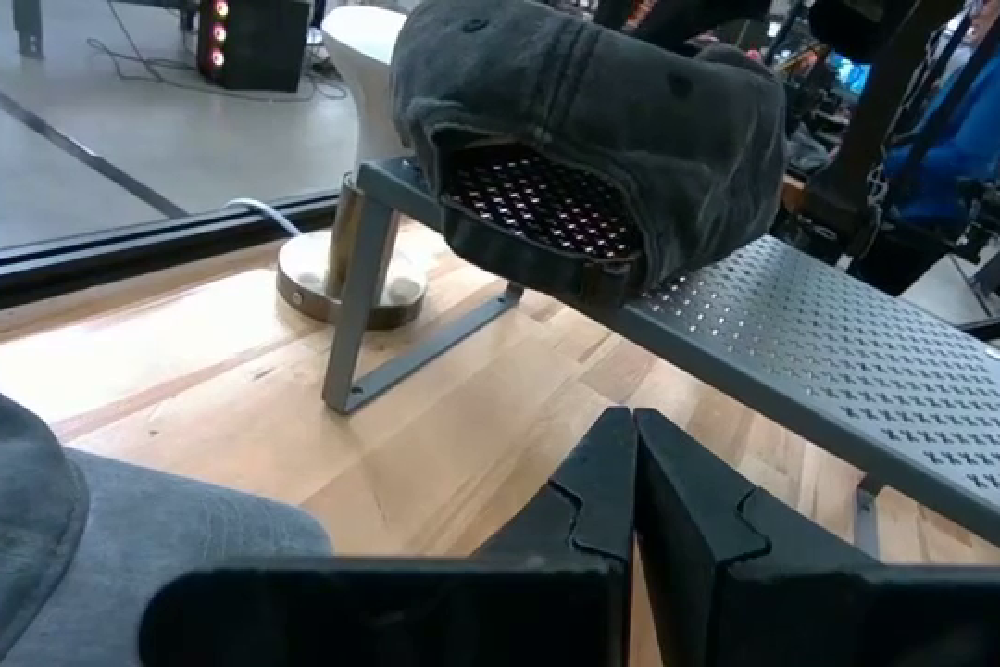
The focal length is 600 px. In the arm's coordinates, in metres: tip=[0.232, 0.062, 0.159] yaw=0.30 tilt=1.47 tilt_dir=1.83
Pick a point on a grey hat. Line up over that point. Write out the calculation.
Grey hat: at (639, 113)
Spot straight below the gripper: below the image
Gap right in the image: about -0.001 m
Gap up in the image: about 0.148 m
Image right, in the arm's axes = (cos(yaw), sin(yaw)) = (cos(0.30), sin(0.30)) = (0.955, 0.296)
Image up, in the arm's axes = (-sin(yaw), cos(yaw)) = (-0.296, 0.955)
Move = gap right * image right + gap up * image up = -0.001 * (0.955, 0.296) + 0.148 * (-0.296, 0.955) = (-0.045, 0.141) m
Target = tip + move = (0.232, 0.062) + (-0.045, 0.141) = (0.187, 0.203) m
Distance to move = sqrt((-0.045)^2 + 0.141^2) = 0.148 m
Lined up to begin with (within 0.02 m)? 0.148 >= 0.02, so no
